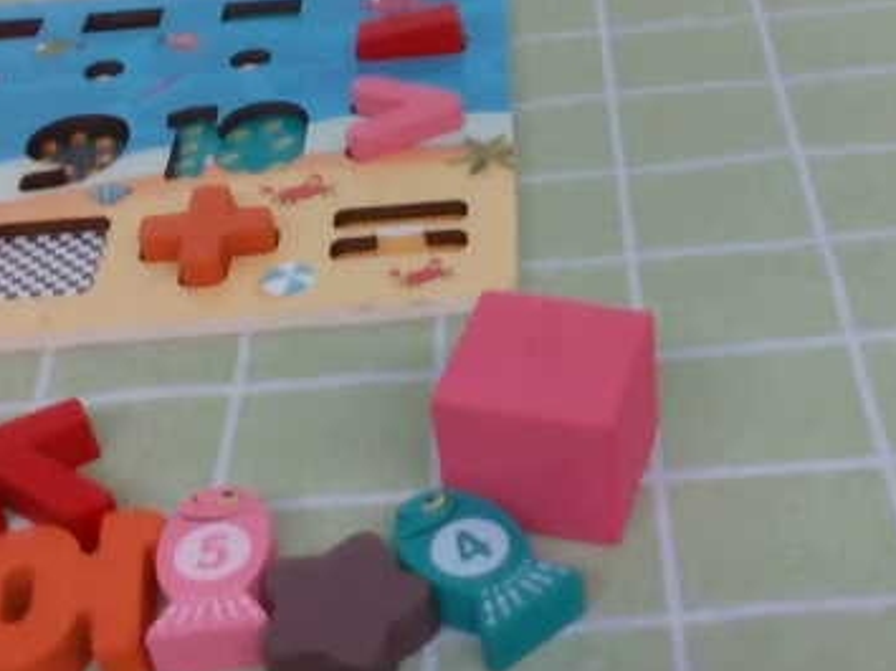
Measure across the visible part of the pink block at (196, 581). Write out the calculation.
Physical span ≈ 2.1 cm
Edges: (157, 577), (260, 589)
Span in pixels = sqrt((260 - 157)^2 + (589 - 577)^2) = 104 px
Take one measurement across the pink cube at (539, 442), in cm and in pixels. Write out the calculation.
Physical span ≈ 4.9 cm
Edges: (526, 527), (563, 299)
Span in pixels = sqrt((563 - 526)^2 + (527 - 299)^2) = 231 px
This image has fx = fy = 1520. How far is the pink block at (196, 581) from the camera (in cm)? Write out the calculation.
Distance from the camera = focal length * physical span / span in pixels = 1520 * 2.1 / 104 = 30.7 cm
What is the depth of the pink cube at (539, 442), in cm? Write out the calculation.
Distance from the camera = focal length * physical span / span in pixels = 1520 * 4.9 / 231 = 32.2 cm
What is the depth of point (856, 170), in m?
0.43
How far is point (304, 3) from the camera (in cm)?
51.9
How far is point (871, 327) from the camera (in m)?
0.38
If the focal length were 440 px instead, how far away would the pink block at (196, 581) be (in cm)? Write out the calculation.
Distance from the camera = focal length * physical span / span in pixels = 440 * 2.1 / 104 = 8.9 cm
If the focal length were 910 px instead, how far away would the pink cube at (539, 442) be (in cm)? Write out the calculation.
Distance from the camera = focal length * physical span / span in pixels = 910 * 4.9 / 231 = 19.3 cm
